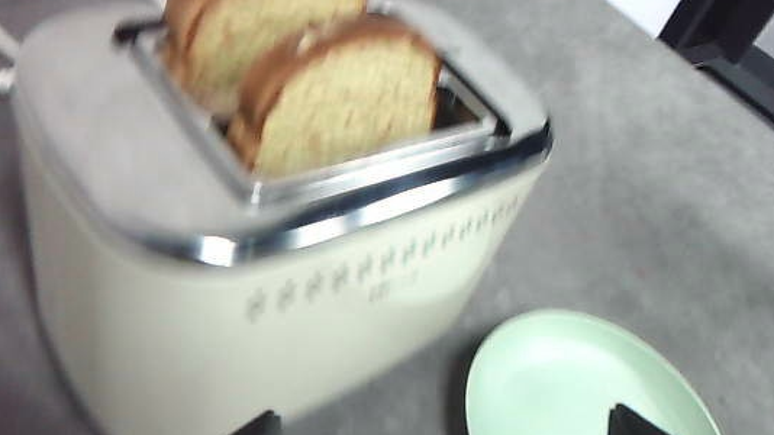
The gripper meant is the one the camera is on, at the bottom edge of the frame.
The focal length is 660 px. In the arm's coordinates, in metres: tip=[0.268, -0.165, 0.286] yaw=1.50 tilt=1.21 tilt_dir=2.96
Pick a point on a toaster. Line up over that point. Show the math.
Toaster: at (263, 283)
Where the gripper would land: below the picture
Gap right in the picture ≈ -0.051 m
Gap up in the picture ≈ 0.120 m
Picture right, in the arm's axes = (cos(yaw), sin(yaw)) = (cos(1.50), sin(1.50)) = (0.071, 0.997)
Picture up, in the arm's axes = (-sin(yaw), cos(yaw)) = (-0.997, 0.071)
Move = gap right · picture right + gap up · picture up = -0.051 · (0.071, 0.997) + 0.120 · (-0.997, 0.071) = (-0.123, -0.042) m
New position = tip + move = (0.268, -0.165) + (-0.123, -0.042) = (0.145, -0.207) m
Length of the move = √((-0.123)² + (-0.042)²) = 0.130 m
Lined up to begin with (within 0.02 m)? 0.130 ≥ 0.02, so no
